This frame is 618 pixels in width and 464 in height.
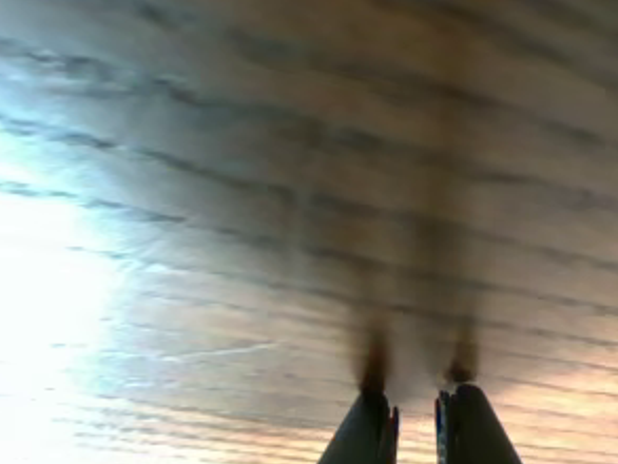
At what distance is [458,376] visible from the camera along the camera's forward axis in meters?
0.09

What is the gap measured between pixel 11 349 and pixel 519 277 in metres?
0.06

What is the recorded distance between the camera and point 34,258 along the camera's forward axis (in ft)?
0.22

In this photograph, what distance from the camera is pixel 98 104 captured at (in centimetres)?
5.1

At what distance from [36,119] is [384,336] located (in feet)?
0.15

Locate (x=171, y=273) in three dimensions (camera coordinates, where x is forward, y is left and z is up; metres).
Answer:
(0.069, 0.013, -0.004)

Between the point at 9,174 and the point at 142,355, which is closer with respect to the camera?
the point at 9,174

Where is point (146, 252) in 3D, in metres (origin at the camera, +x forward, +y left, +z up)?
(0.066, 0.015, -0.002)

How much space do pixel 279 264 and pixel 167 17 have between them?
1.18 inches

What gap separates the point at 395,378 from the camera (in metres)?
0.09

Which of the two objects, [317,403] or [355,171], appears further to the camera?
[317,403]

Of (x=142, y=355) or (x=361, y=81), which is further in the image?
(x=142, y=355)

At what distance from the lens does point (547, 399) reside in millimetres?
100

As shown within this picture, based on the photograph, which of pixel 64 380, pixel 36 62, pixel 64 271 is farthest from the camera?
pixel 64 380

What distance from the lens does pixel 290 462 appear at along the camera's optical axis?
0.387 ft

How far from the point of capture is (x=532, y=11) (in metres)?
0.04

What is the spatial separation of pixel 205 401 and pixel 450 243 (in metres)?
0.05

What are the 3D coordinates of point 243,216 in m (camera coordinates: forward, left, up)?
(0.062, 0.005, 0.001)

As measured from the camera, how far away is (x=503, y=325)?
0.08 metres

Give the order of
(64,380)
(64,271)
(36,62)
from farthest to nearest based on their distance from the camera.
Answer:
(64,380)
(64,271)
(36,62)

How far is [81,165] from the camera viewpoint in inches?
2.21

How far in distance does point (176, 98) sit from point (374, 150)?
16 mm
